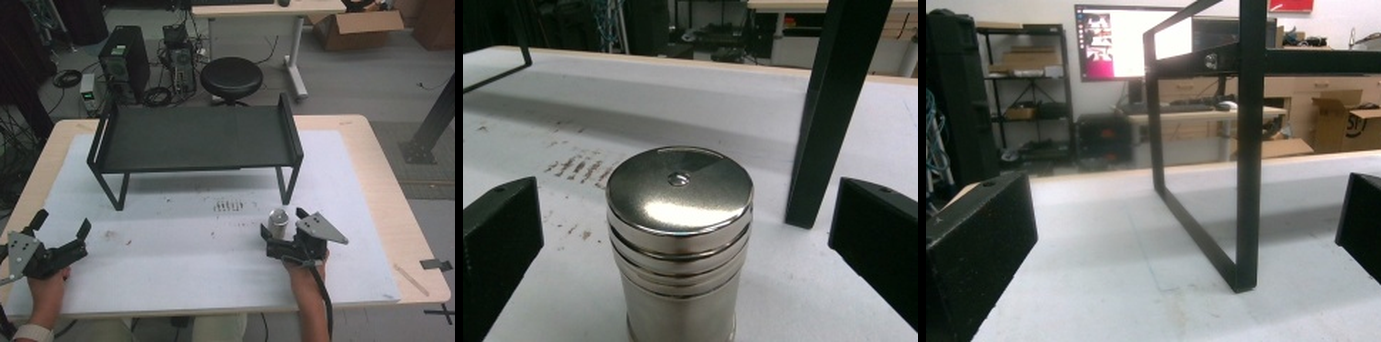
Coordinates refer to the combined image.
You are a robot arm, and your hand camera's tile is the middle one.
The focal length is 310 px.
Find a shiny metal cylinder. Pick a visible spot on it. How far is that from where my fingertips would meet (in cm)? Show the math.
Where the fingertips would meet: at (680, 188), depth ≈ 11.2 cm
Shiny metal cylinder: at (679, 235), depth ≈ 7.1 cm
Ahead = object depth − fingertip depth = 7.1 − 11.2 = -4.1 cm
Right of the fingertips ≈ -0.3 cm
Down from the fingertips ≈ 0.8 cm
Distance = √(ahead² + right² + down²) = √((-4.1)² + (-0.3)² + 0.8²) = 4.2 cm
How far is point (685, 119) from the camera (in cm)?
29.2
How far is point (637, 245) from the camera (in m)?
0.077
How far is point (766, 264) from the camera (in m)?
0.156
